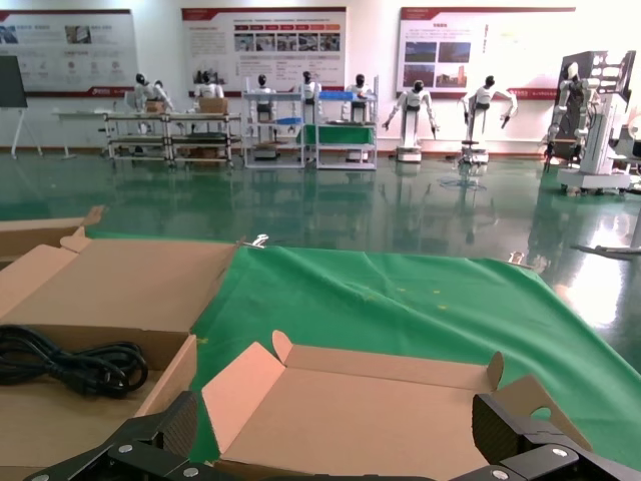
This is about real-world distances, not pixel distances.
Query: What is the Euclidean distance between point (446, 233) and point (458, 100)?
Result: Close to 3.49 m.
Query: Camera distance of point (458, 100)?
Result: About 5.67 m from the camera.
Query: Point (288, 185) vs point (535, 385): how much deeper into the scene is the first?
Result: The gap is 4.11 m.
Query: How far does the camera sit from point (446, 233)?
Result: 3.00 m or so.
Query: Measure how far point (342, 88) and point (186, 327) are from each other.
Result: It's about 5.93 m.
Query: Point (186, 327) vs point (342, 88), which is nearer the lens?
Result: Point (186, 327) is nearer.
Query: How far is point (472, 181) from where the picture was taken?
Result: 4.57 m.
Query: Roughly how far is point (535, 385) from point (288, 185) in the actual scene?
Result: Just about 4.22 m.
